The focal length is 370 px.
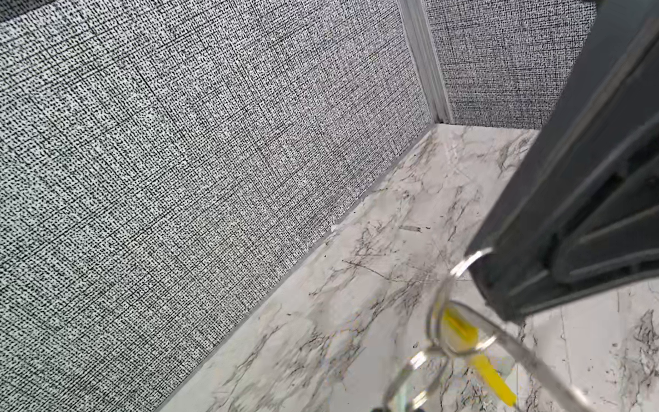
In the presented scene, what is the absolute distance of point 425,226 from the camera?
589mm

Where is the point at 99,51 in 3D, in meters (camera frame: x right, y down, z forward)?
(-0.266, -0.170, 0.504)

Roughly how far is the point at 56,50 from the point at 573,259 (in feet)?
1.86

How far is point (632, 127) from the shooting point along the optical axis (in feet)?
0.18

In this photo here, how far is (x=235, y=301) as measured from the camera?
0.65 meters

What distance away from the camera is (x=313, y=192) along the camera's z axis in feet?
2.35

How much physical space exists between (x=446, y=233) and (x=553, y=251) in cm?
50.8

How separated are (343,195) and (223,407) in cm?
39.7

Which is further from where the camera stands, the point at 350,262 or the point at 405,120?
the point at 405,120

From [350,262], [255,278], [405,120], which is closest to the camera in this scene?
[350,262]

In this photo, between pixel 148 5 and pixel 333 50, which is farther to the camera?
pixel 333 50

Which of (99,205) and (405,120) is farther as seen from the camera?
(405,120)

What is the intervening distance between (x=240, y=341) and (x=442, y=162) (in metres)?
0.46

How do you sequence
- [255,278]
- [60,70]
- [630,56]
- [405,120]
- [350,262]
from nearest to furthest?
[630,56]
[60,70]
[350,262]
[255,278]
[405,120]

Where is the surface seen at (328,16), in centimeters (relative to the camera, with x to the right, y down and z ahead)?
(0.4, -31.0, 67.6)

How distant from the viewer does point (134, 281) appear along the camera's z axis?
57.1cm

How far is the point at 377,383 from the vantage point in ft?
1.40

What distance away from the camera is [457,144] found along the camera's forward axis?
28.40 inches

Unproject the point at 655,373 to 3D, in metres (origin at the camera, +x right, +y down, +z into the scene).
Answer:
(0.302, 0.146, 0.294)

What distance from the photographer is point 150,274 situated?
0.58 metres

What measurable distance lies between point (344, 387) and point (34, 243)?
39.8 centimetres

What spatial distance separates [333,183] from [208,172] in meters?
0.23

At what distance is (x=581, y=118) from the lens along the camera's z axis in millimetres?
65
